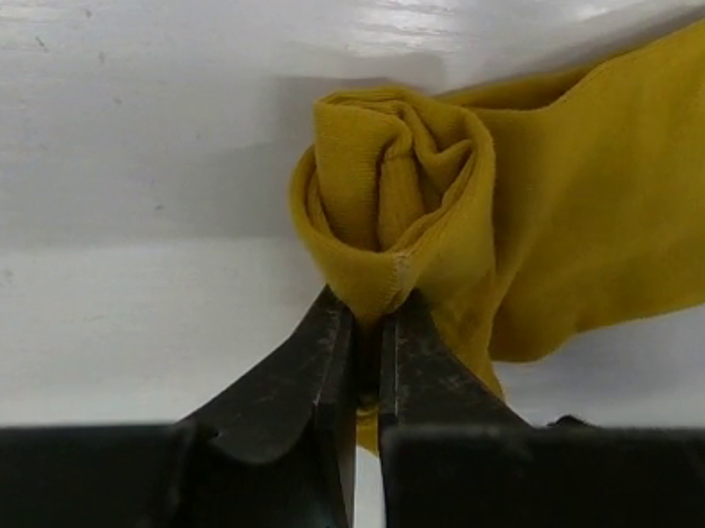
The distance between the lens and the spot at (281, 83) is 140mm.
Taking depth into account, the spot at (15, 305) and the spot at (335, 226) are 79mm apart.
In camera coordinates, the spot at (331, 337) has a depth of 111mm.
In this image, the depth of the spot at (54, 290) is roughly 165mm.
Going straight from the spot at (156, 362) to the spot at (331, 337) covers 88mm.
Looking at the spot at (335, 226) and the spot at (15, 305), the camera sits closer to the spot at (335, 226).
